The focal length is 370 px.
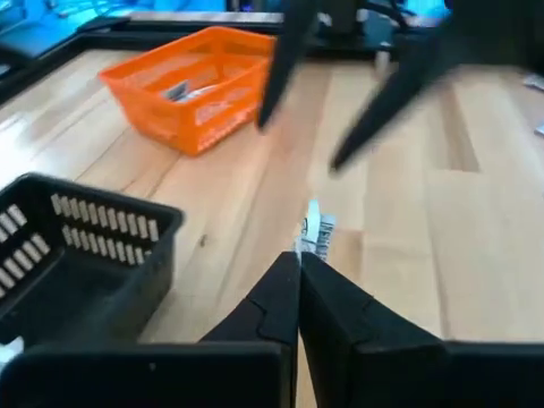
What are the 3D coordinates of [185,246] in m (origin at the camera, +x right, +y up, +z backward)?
(-0.059, -0.029, -0.249)

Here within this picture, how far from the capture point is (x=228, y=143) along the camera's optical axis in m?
0.34

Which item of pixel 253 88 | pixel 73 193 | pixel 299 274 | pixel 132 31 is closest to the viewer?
pixel 299 274

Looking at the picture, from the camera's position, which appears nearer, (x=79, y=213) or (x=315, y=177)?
(x=79, y=213)

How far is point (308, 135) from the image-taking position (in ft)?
1.13

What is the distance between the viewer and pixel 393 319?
6.6cm

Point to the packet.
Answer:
[311,245]

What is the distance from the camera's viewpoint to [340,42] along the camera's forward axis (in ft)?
1.50

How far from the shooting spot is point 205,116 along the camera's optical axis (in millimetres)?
304

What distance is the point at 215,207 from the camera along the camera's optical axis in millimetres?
276

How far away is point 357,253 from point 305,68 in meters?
0.30

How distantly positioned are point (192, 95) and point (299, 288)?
1.110 ft

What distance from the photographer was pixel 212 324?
0.20 m

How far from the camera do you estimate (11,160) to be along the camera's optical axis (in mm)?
333

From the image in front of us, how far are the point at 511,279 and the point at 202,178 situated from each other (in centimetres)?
22.7

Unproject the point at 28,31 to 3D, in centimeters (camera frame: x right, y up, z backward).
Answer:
(-225.0, 160.0, -333.4)

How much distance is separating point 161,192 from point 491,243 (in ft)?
0.79

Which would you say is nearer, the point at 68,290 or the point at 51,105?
the point at 68,290
